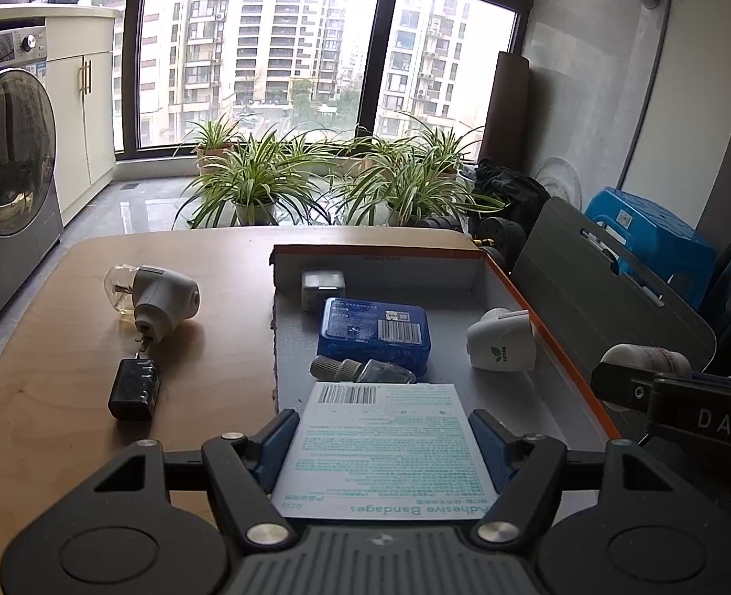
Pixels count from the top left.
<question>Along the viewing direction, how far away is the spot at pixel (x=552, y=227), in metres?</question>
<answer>around 0.848 metres</answer>
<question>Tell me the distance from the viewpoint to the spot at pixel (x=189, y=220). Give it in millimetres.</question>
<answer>around 1268 millimetres</answer>
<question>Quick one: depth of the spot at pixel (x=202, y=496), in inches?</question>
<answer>around 7.9 inches</answer>
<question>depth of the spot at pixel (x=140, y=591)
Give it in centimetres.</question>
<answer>around 3.8 centimetres</answer>
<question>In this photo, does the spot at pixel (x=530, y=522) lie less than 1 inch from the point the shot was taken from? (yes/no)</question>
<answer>no</answer>
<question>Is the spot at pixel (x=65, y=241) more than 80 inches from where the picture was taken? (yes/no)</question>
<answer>no</answer>
